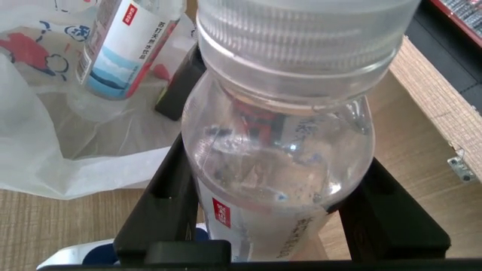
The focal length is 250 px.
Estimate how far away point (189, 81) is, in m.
0.293
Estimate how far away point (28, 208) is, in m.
0.193
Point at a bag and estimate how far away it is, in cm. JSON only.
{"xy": [83, 170], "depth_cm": 19.0}
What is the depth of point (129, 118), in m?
0.293
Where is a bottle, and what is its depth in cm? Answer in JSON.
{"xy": [134, 23], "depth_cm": 19.9}
